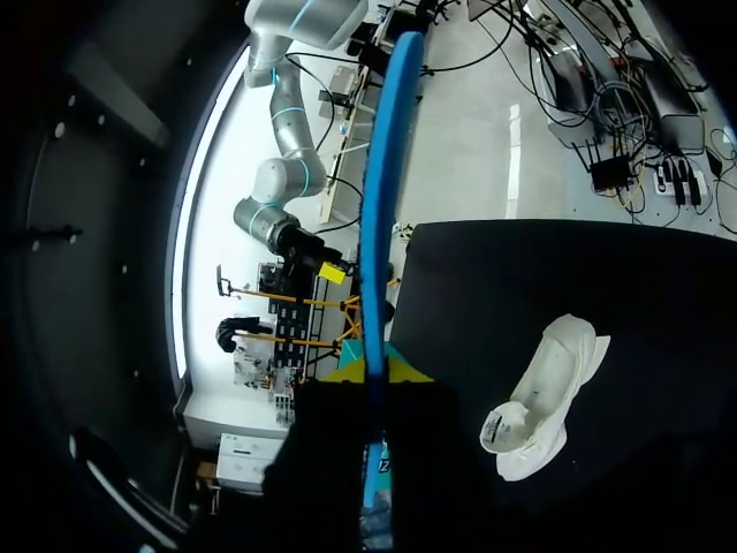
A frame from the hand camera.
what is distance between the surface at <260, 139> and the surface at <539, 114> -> About 3.03 m apart.
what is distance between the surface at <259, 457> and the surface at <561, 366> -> About 3.22 m apart.
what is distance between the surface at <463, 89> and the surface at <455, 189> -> About 1.10 m apart.
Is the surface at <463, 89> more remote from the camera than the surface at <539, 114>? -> yes
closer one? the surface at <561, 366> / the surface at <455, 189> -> The surface at <561, 366> is in front.
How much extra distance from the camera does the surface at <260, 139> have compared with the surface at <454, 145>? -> Depth difference is 0.74 m.
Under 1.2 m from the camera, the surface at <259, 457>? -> no
